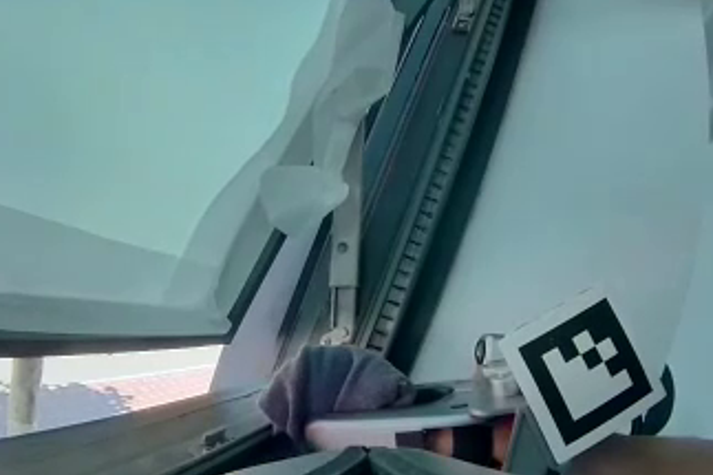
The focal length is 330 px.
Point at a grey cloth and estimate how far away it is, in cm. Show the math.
Location: (330, 378)
Opposite edges: (266, 413), (389, 363)
Span in the image = √((389 − 266)² + (413 − 363)²) = 133 px
True span ≈ 8.4 cm
Depth = focal length × true span ÷ span in the image = 330 × 8.4 ÷ 133 = 20.8 cm
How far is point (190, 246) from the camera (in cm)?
29.7
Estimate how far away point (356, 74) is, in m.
0.29
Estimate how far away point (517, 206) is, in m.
0.33
